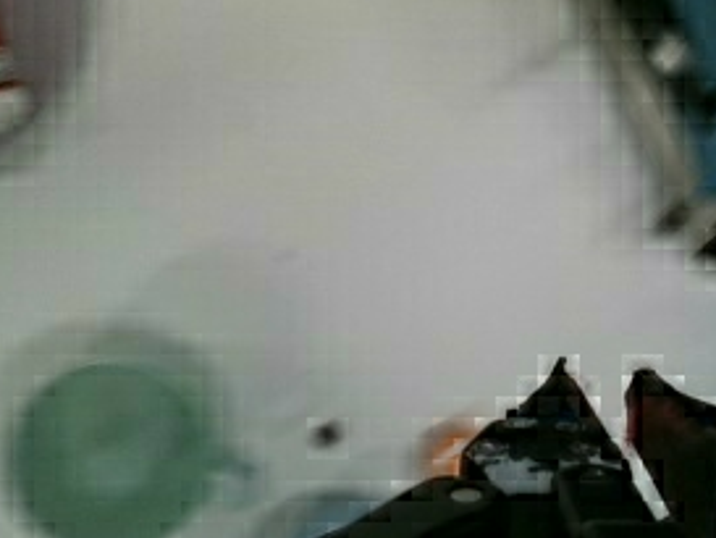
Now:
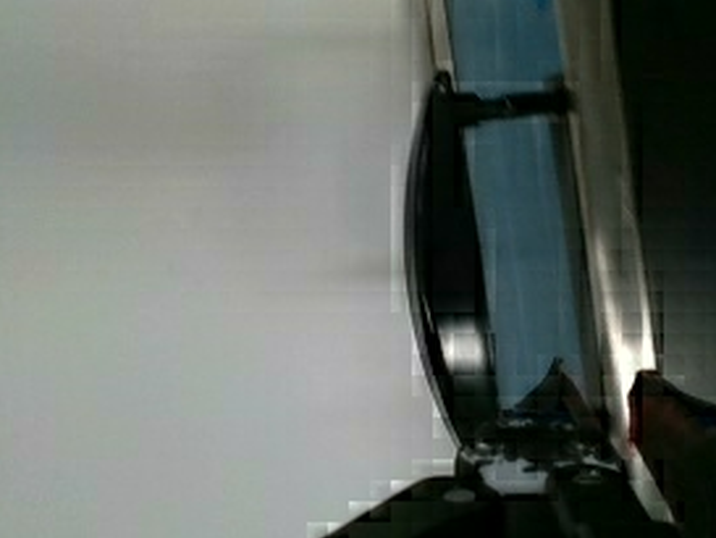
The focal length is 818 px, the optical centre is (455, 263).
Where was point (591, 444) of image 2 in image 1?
on the gripper
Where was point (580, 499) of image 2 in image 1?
on the gripper
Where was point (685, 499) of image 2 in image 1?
on the gripper
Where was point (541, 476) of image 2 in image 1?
on the gripper
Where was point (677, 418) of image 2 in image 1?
on the gripper
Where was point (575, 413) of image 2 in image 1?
on the gripper
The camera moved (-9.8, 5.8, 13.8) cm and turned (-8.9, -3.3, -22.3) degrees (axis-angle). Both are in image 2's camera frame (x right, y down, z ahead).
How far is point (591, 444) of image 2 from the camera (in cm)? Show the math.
Match in image 1: it moves with the camera, so can't triangulate
Depth by eye ≈ 12.9 cm
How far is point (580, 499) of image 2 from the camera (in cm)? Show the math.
Match in image 1: it moves with the camera, so can't triangulate
Depth by eye ≈ 10.9 cm
